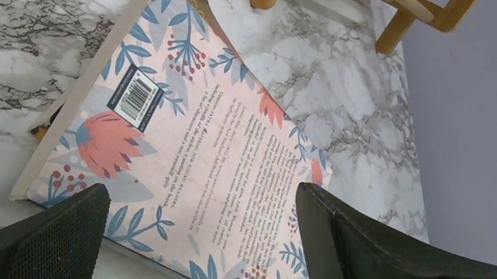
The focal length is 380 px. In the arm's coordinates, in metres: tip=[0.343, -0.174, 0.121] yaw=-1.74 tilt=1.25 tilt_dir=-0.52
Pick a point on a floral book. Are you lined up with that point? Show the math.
Floral book: at (166, 128)
Spot straight below the gripper: (134, 198)
Gap right in the picture ≈ 0.015 m
Gap up in the picture ≈ 0.036 m
Picture right, in the arm's axes = (cos(yaw), sin(yaw)) = (cos(-1.74), sin(-1.74)) = (-0.168, -0.986)
Picture up, in the arm's axes = (-sin(yaw), cos(yaw)) = (0.986, -0.168)
Move = gap right × picture right + gap up × picture up = 0.015 × (-0.168, -0.986) + 0.036 × (0.986, -0.168) = (0.033, -0.021) m
New position = tip + move = (0.343, -0.174) + (0.033, -0.021) = (0.376, -0.195) m
Distance to move = √(0.033² + (-0.021)²) = 0.039 m
Lined up (within 0.02 m)? 0.039 ≥ 0.02, so no
